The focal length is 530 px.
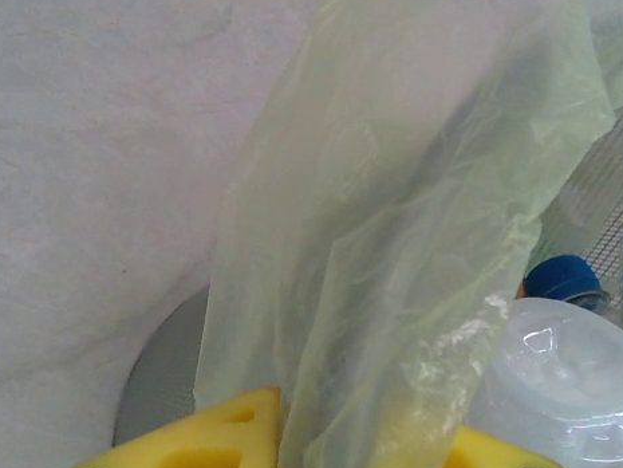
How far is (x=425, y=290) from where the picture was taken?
0.222 feet

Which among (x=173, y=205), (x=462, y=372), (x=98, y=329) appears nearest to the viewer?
(x=462, y=372)

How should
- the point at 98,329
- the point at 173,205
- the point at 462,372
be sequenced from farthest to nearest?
the point at 173,205 → the point at 98,329 → the point at 462,372

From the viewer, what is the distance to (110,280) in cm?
32.0

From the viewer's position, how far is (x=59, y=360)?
298 mm

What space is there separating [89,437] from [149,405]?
3.6 centimetres

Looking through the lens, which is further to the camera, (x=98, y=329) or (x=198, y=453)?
(x=98, y=329)

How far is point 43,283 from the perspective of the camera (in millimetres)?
302

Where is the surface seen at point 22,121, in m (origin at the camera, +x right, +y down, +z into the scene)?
(-0.176, -0.068, 0.314)

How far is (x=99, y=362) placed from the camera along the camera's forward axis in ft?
1.010

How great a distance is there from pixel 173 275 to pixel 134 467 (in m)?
0.282

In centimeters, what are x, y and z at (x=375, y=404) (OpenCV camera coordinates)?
(0.8, 2.0, 6.4)

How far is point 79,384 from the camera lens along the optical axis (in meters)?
0.300

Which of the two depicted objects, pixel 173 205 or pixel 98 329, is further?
pixel 173 205

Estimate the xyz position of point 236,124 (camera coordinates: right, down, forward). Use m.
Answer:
(-0.056, -0.081, 0.387)

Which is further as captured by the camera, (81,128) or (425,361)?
(81,128)

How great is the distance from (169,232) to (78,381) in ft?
0.342

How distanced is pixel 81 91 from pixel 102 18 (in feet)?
0.192

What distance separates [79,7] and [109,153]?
0.105m

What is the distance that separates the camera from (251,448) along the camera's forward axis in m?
0.070

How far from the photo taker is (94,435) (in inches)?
11.75

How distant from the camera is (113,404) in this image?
30.7 cm

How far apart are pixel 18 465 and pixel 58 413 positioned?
3.1cm
